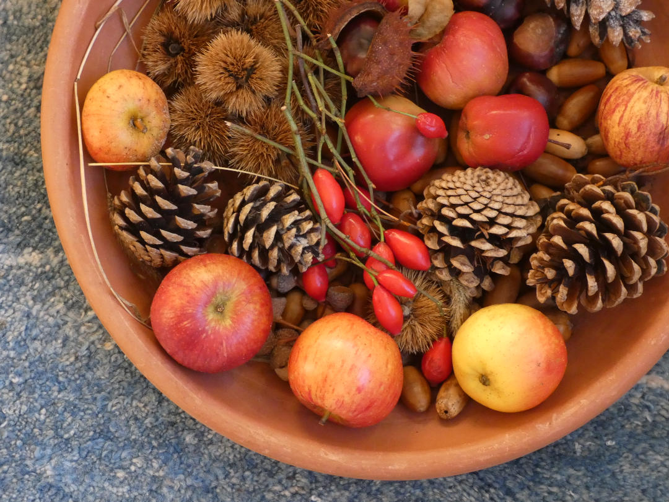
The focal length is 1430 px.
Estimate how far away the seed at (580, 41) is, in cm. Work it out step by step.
Edge pixels: (584, 24), (574, 57)
Actual size ≈ 1.9 cm
Size in pixels = sqrt((584 - 574)^2 + (57 - 24)^2) = 34 px
Distance = focal length * actual size / size in pixels = 1430 * 1.9 / 34 = 79.9 cm
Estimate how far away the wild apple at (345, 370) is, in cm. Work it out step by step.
Edge pixels: (287, 370), (403, 370)
Actual size ≈ 6.1 cm
Size in pixels = 403 - 287 = 116 px
Distance = focal length * actual size / size in pixels = 1430 * 6.1 / 116 = 75.2 cm
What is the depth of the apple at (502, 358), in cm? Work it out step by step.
Edge pixels: (451, 356), (567, 356)
Actual size ≈ 6.2 cm
Size in pixels = 567 - 451 = 116 px
Distance = focal length * actual size / size in pixels = 1430 * 6.2 / 116 = 76.4 cm
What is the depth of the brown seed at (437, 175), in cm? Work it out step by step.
Edge pixels: (414, 193), (458, 166)
Actual size ≈ 2.8 cm
Size in pixels = sqrt((458 - 414)^2 + (193 - 166)^2) = 52 px
Distance = focal length * actual size / size in pixels = 1430 * 2.8 / 52 = 77.0 cm
